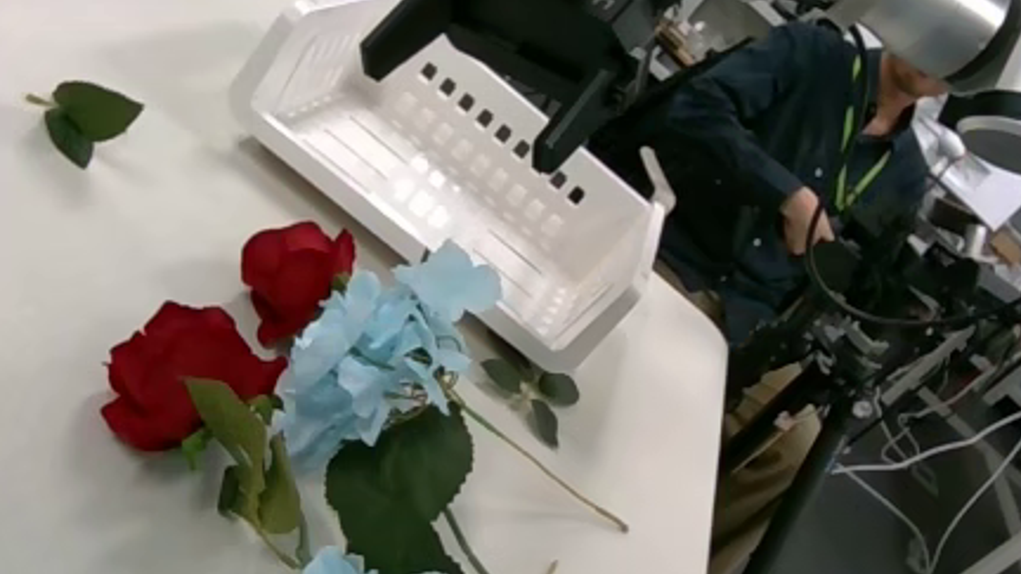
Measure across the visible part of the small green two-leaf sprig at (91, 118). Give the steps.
Physical size ≈ 4.8 cm
Endpoints: (61, 84), (109, 139)
Size in pixels = sqrt((109 - 61)^2 + (139 - 84)^2) = 73 px
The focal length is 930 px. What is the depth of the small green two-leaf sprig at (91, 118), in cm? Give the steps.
Depth = focal length * physical size / size in pixels = 930 * 4.8 / 73 = 61.2 cm
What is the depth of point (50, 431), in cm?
45.6
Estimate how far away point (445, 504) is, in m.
0.429
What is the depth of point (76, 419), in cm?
47.2
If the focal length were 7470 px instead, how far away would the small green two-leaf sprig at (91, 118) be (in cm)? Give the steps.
Depth = focal length * physical size / size in pixels = 7470 * 4.8 / 73 = 491.2 cm
